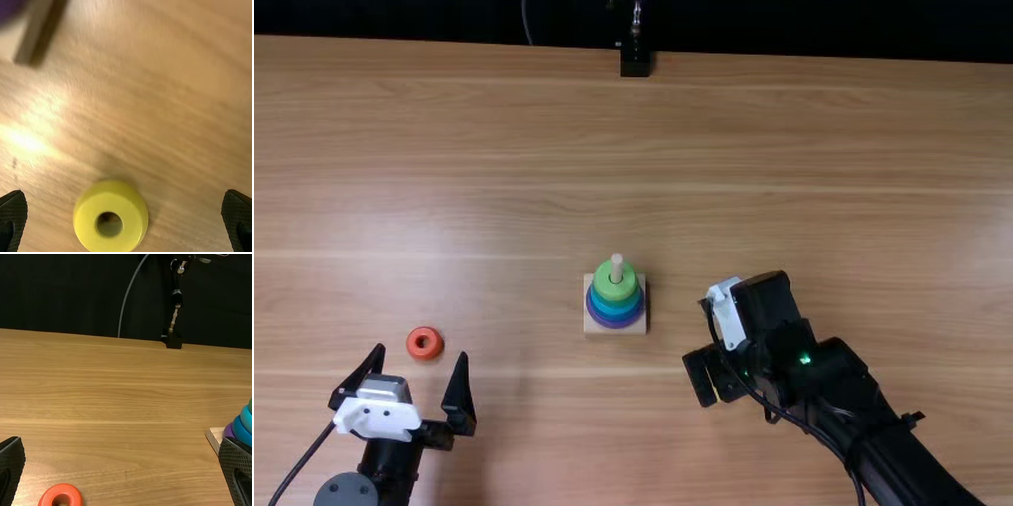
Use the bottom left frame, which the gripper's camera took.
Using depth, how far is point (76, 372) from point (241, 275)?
Just about 627 mm.
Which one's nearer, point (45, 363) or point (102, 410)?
Point (102, 410) is nearer.
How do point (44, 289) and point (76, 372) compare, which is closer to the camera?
I'd say point (76, 372).
